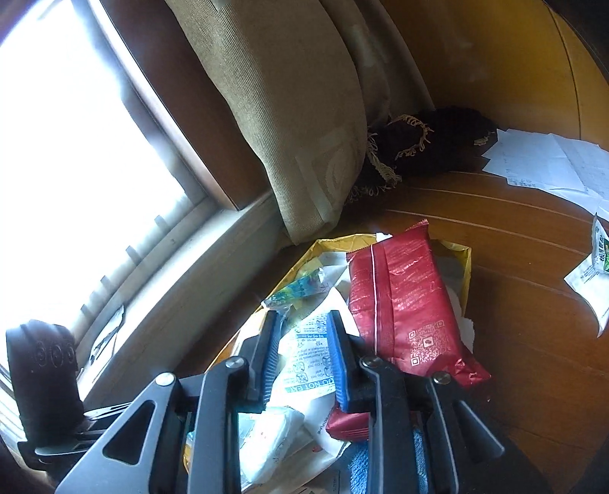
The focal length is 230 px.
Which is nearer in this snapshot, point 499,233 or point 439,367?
point 439,367

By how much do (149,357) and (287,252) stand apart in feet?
0.905

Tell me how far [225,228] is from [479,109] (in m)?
0.589

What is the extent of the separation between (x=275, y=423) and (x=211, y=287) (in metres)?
0.249

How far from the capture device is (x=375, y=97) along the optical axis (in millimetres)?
330

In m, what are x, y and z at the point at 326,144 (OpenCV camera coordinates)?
(0.029, -0.142, 0.273)

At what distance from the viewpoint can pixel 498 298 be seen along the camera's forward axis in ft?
0.512

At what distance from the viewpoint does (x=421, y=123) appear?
0.344 metres

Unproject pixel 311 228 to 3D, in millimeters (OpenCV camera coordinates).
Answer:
(11, -37, 320)

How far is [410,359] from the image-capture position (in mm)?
95

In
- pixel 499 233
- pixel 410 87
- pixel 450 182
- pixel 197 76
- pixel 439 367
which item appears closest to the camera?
pixel 439 367

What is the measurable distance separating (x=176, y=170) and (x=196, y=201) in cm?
7.1

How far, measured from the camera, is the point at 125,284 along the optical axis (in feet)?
1.042

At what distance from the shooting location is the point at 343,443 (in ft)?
0.319

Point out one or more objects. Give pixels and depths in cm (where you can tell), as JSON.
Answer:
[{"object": "beige cushion", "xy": [285, 114], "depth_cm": 22.9}, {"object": "red pack", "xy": [404, 303], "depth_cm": 12.4}, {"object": "white printed sachet", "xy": [304, 354], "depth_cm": 12.7}, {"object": "dark fringed cloth", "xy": [426, 141], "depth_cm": 33.3}, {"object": "small green-white packet", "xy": [601, 250]}, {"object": "table", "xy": [525, 303]}]

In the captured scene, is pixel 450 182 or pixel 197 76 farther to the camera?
pixel 450 182

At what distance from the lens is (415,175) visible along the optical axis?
350 millimetres

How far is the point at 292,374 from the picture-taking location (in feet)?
0.401
